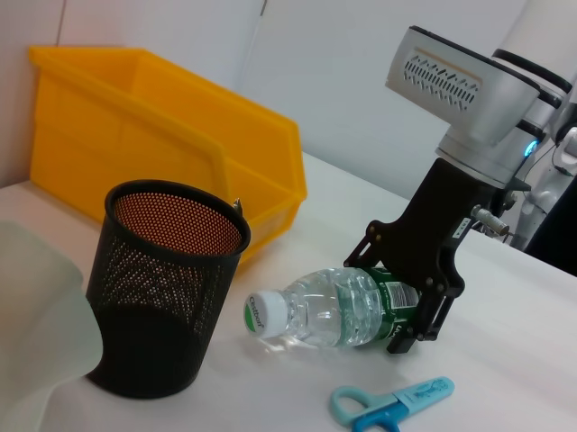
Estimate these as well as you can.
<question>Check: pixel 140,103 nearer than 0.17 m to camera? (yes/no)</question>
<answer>no</answer>
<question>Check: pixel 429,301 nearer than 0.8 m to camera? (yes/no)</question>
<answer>yes</answer>
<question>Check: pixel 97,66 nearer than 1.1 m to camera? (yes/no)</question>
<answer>yes</answer>
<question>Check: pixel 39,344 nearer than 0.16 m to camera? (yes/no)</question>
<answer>no</answer>
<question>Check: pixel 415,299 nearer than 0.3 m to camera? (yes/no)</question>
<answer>no</answer>
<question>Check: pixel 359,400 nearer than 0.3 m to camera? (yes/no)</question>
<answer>no</answer>
